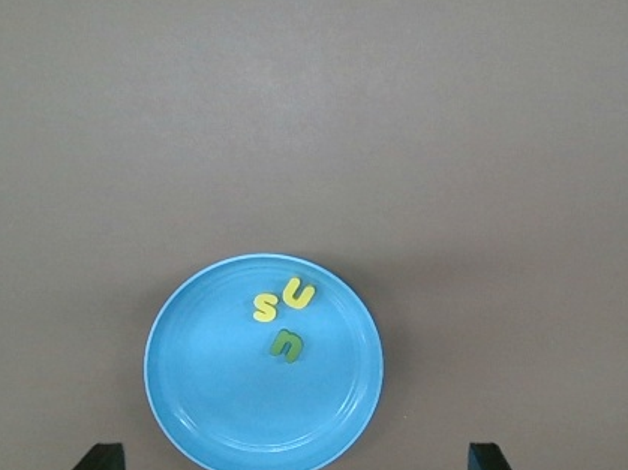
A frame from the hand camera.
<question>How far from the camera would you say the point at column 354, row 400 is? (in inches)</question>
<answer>The camera is 19.7 in from the point at column 354, row 400.</answer>
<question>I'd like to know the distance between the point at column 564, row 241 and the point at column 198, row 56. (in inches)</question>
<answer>About 13.8 in apart.</answer>
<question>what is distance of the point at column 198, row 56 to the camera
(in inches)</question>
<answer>Maybe 18.6 in.</answer>
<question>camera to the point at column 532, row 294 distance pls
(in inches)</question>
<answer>Around 20.1 in.</answer>
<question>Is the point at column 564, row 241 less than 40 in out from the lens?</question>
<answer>yes</answer>
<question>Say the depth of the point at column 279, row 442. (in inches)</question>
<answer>Maybe 20.1 in.</answer>
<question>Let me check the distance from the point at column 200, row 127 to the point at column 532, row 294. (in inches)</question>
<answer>12.7 in</answer>
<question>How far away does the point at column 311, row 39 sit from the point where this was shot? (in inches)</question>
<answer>The camera is 18.7 in from the point at column 311, row 39.</answer>
